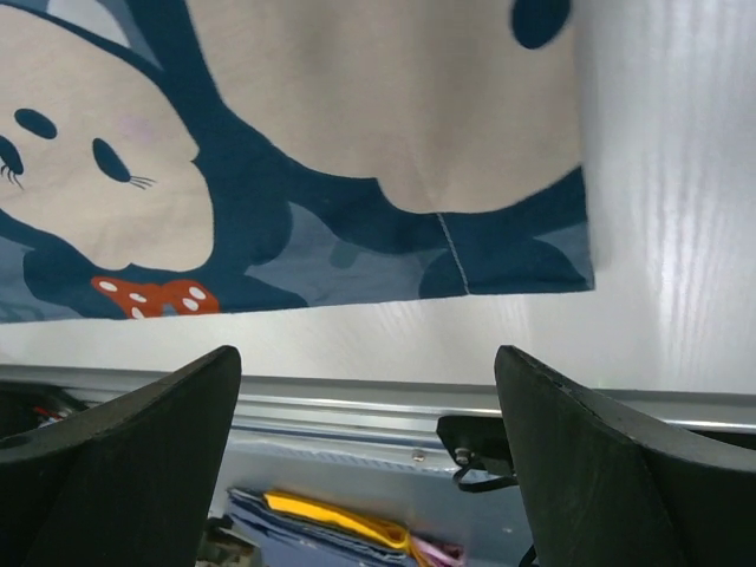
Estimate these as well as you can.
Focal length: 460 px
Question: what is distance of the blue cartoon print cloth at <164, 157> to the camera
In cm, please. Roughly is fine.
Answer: Approximately 17 centimeters.

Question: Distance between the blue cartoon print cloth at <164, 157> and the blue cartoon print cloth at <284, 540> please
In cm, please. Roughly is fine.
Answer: Approximately 62 centimeters.

